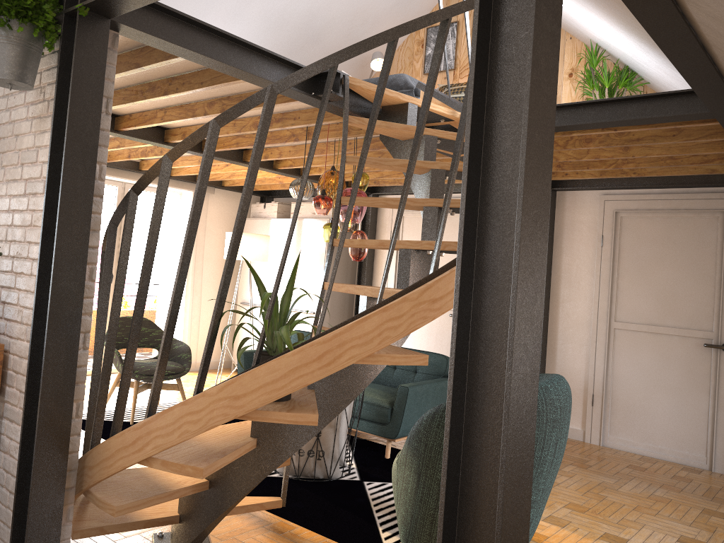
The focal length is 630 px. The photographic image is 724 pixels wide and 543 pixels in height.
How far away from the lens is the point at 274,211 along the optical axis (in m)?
7.91

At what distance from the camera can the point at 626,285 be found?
18.7 feet

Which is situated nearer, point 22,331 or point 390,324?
point 390,324

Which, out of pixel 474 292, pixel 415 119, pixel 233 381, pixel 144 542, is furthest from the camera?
pixel 415 119

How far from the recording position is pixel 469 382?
4.29 ft

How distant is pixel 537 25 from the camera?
4.05ft

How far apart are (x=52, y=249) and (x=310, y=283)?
4936 millimetres

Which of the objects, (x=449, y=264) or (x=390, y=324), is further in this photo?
(x=449, y=264)

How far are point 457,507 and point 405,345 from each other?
5893mm

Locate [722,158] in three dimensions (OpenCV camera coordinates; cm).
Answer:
(258, -62, 449)

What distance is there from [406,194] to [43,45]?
164 centimetres

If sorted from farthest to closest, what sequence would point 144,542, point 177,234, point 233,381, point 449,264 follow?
point 177,234, point 144,542, point 449,264, point 233,381

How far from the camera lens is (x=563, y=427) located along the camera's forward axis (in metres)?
3.01

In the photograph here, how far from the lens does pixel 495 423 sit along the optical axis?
4.15ft

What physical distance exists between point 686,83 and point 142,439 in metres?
3.58

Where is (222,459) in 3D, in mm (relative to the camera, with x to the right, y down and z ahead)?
(-532, 817, 2389)

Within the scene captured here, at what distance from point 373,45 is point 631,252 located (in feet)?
13.8

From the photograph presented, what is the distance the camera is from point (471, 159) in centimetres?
130

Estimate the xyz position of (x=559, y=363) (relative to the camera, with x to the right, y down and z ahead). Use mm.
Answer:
(1901, 1144, 6027)

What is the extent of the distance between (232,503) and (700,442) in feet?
13.9

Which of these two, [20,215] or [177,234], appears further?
[177,234]

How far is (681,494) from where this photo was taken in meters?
4.47

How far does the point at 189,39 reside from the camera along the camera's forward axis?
115 inches
